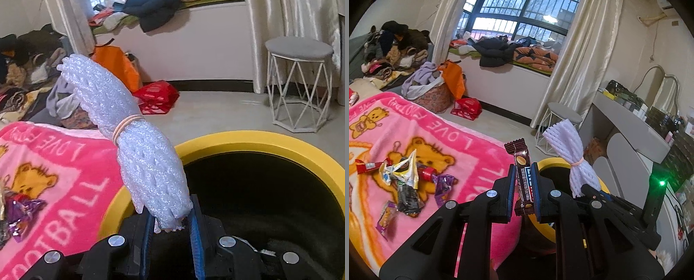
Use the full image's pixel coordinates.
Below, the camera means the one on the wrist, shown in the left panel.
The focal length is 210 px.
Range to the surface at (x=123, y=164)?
roughly 11.7 centimeters
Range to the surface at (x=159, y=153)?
roughly 11.3 centimeters
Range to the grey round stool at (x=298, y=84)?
roughly 111.0 centimeters
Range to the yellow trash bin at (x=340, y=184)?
roughly 15.9 centimeters
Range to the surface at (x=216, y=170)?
roughly 27.4 centimeters
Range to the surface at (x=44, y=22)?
roughly 162.1 centimeters
